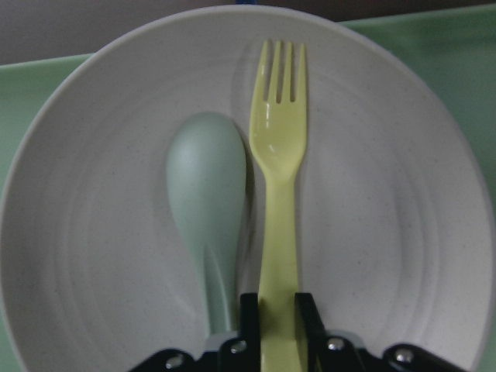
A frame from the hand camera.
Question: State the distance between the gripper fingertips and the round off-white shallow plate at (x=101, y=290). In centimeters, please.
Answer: 8.4cm

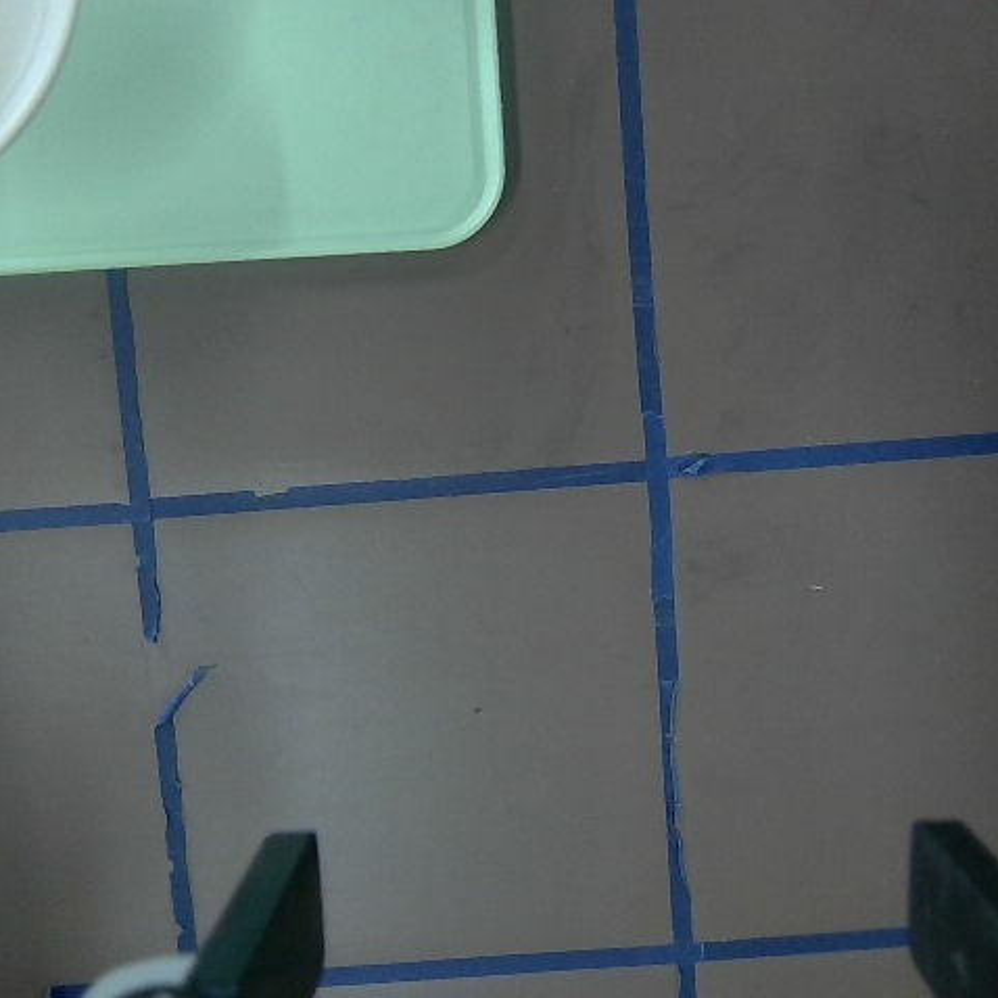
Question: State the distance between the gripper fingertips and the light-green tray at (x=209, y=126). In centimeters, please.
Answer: 39.5cm

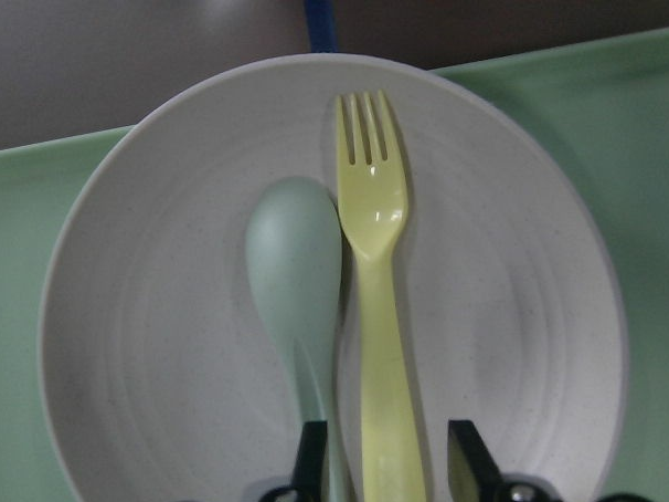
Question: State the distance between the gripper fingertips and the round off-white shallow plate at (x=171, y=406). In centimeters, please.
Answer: 9.2cm

